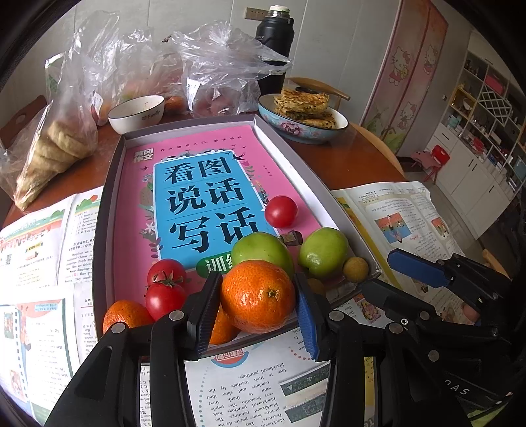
Would a person facing the camera need to reach to their right to get the white bowl at column 135, row 120?
1) no 2) yes
-> 2
Is the strip of image to the left of the white bowl at column 135, row 120 wider than the strip to its right?
1) yes 2) no
-> 2
